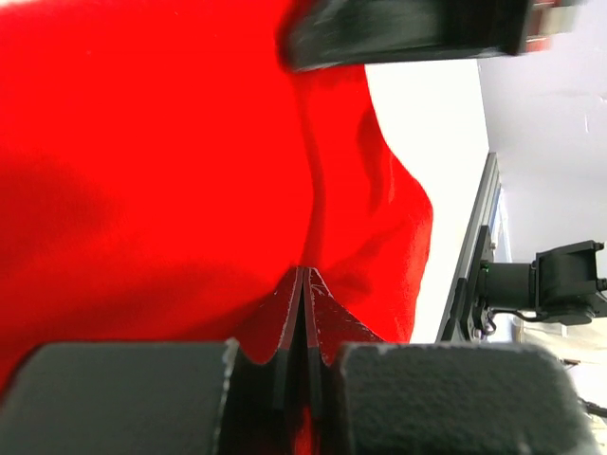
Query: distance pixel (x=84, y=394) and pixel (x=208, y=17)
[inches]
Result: 4.9
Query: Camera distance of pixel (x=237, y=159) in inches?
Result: 5.2
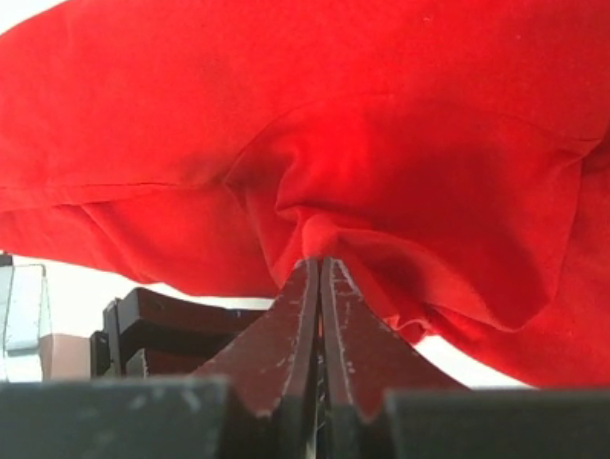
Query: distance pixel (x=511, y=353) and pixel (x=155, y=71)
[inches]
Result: 8.8
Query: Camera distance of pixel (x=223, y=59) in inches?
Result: 10.8
